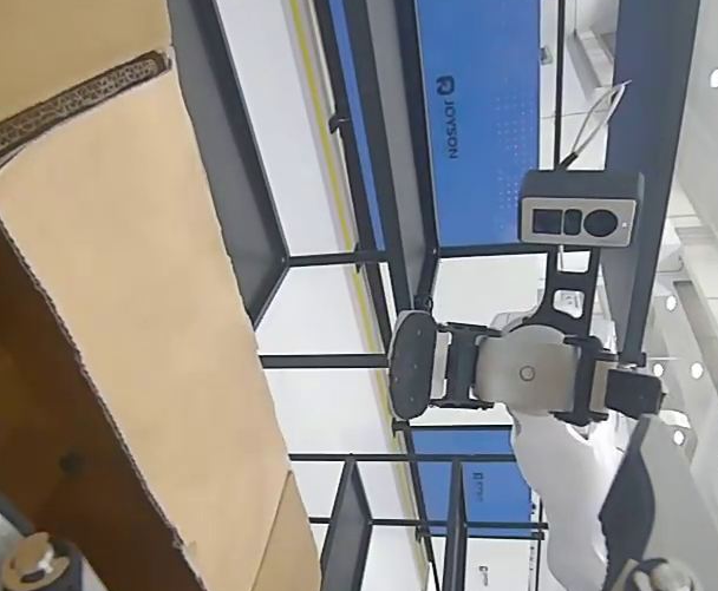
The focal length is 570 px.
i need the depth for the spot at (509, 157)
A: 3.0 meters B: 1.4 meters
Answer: A
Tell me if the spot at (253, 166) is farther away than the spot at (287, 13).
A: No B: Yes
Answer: A
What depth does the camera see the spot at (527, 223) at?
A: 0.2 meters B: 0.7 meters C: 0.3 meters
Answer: C
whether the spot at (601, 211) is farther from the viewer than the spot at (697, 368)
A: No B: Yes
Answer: A
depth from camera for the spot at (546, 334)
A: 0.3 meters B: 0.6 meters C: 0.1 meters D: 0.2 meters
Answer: A
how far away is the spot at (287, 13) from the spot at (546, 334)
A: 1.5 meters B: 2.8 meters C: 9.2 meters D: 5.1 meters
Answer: B
